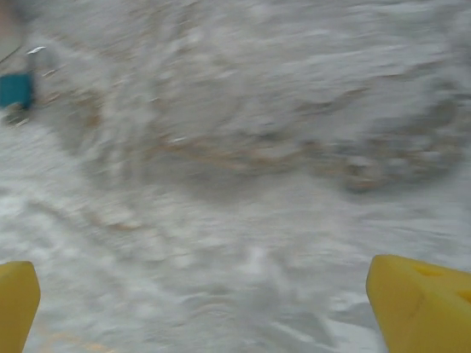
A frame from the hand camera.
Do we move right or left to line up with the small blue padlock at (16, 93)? To line up with the small blue padlock at (16, 93), the gripper must shift left.
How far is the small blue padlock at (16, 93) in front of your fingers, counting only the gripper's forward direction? The forward distance from the fingertips along the gripper's pointing direction to the small blue padlock at (16, 93) is 17.0 cm.
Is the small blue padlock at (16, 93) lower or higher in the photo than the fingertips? In the photo, the small blue padlock at (16, 93) appears higher than the fingertips.
